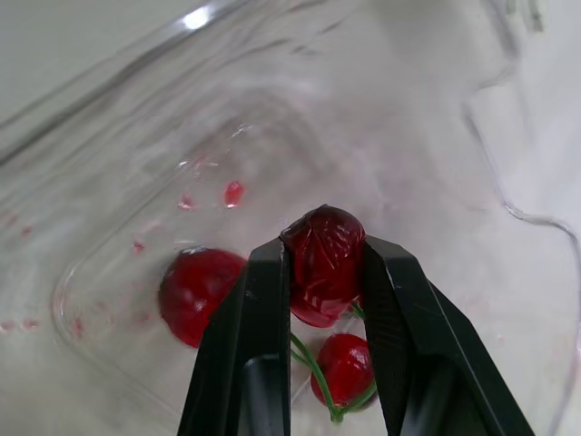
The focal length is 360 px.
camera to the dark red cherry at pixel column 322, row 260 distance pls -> approx. 0.086 meters
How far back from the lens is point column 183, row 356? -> approx. 0.124 meters
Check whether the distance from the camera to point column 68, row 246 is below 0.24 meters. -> yes
